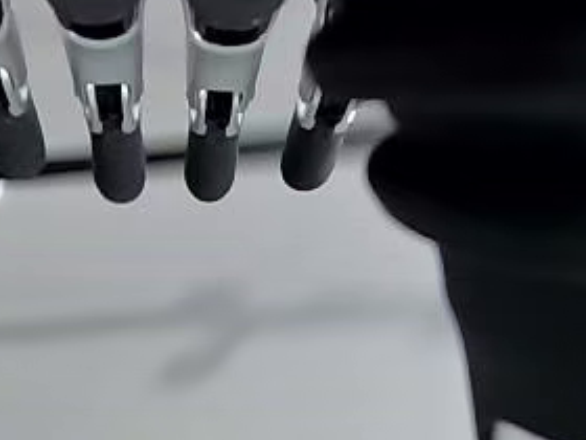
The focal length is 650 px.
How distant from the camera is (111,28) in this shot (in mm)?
150

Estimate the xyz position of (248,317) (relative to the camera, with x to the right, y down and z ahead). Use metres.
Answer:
(-0.039, 0.085, 0.571)

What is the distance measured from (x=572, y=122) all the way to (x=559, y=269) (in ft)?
0.050

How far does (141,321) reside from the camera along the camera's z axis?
57.7cm

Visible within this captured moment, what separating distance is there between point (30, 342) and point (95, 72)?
483 millimetres

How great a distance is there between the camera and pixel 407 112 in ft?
0.230

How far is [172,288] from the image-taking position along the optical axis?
1.930 feet

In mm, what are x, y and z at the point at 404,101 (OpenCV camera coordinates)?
(10, -11, 68)

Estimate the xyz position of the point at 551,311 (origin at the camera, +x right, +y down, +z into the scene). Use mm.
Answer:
(27, 10, 75)

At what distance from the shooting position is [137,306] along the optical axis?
1.913 feet

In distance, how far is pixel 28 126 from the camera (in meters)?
0.166

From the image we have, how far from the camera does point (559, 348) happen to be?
0.253 ft

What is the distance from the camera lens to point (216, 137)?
19.6 centimetres

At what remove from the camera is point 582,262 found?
69mm
